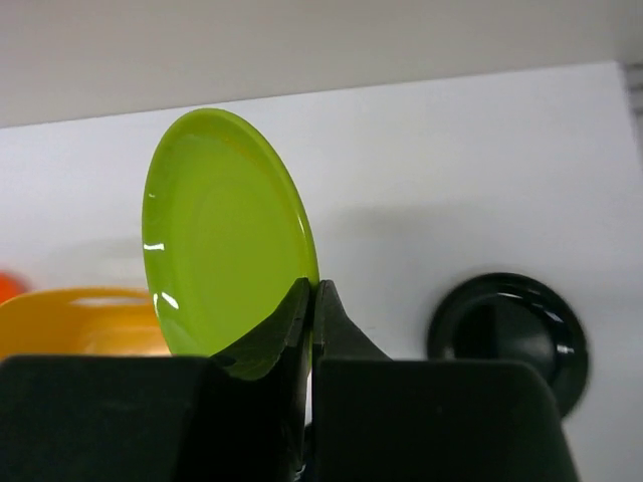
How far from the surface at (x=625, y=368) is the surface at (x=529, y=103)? 28.9 cm
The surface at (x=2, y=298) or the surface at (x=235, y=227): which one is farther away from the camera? the surface at (x=2, y=298)
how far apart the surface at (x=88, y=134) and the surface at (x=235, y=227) 45.8 cm
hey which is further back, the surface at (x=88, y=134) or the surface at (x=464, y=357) the surface at (x=88, y=134)
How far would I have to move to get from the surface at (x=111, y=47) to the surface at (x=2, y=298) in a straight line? 32.8 cm
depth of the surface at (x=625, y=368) 36.9 cm
